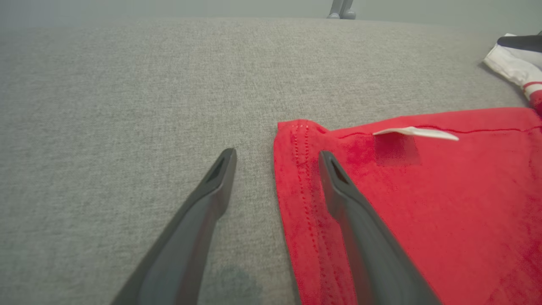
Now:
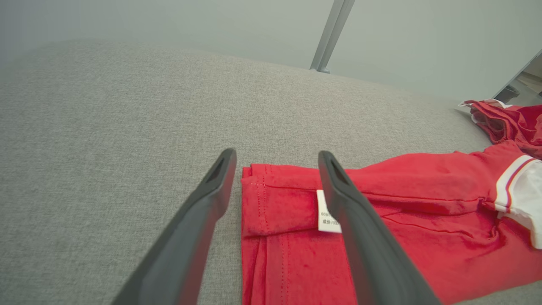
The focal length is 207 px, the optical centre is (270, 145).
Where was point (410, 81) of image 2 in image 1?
[458, 12]
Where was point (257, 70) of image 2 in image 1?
[270, 39]
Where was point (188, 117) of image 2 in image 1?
[153, 197]
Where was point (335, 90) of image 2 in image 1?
[409, 54]
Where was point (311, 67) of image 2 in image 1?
[332, 12]
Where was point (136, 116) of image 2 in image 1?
[44, 219]
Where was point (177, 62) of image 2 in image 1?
[125, 52]
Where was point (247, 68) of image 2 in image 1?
[252, 38]
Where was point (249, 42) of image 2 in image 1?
out of view
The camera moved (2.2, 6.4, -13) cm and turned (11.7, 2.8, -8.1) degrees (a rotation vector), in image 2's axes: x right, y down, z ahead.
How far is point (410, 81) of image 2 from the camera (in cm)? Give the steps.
Match in image 1: (458, 12)
Lens distortion: too large to triangulate
Estimated depth ≈ 79.8 cm
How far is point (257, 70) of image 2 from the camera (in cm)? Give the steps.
Match in image 1: (270, 39)
Lens distortion: small
Corrected for the turn = (270, 39) rotated by (-11.7, -2.8, 8.1) degrees = (271, 88)
Shift in y = 88 - 70 = 18 px
Pixels from centre = 88 - 145 = -57 px
Depth = (focal length × move down - pixels from centre × move ahead) / shift = (207 × 6.4 - (-57) × (-13)) / 18 = (1324.8 - 741) / 18 = 583.8 / 18 = 32.4 cm
